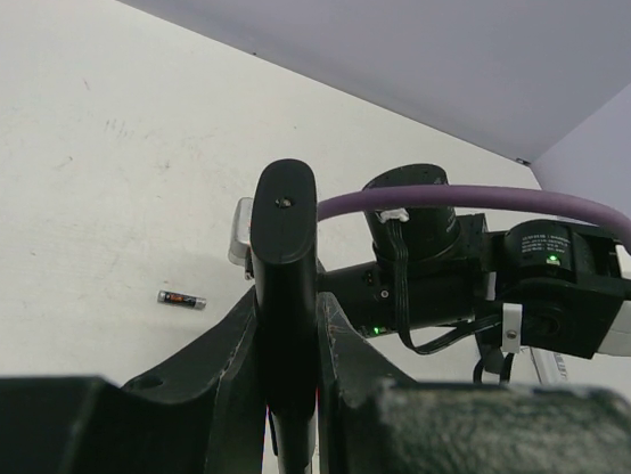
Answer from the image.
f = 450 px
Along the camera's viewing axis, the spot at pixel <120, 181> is 0.452 metres out.
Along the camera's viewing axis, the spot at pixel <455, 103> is 0.908 metres out.
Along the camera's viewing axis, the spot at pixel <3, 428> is 0.031 metres out.
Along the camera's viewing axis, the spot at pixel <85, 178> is 0.433 metres out.
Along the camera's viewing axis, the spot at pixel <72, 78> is 0.497 metres out.
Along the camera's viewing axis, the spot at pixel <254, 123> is 0.615 metres out.
